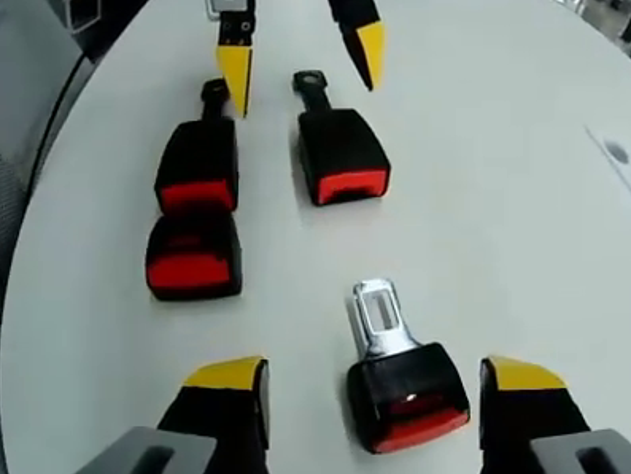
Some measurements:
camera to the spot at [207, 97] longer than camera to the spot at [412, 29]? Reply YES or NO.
NO
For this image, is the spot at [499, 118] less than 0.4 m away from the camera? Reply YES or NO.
YES
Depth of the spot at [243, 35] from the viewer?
0.181 m
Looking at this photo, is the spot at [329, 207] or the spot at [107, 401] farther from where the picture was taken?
The spot at [329, 207]
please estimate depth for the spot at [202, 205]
0.194 m
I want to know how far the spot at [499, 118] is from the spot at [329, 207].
0.217 m
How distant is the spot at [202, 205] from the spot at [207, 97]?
0.131 m
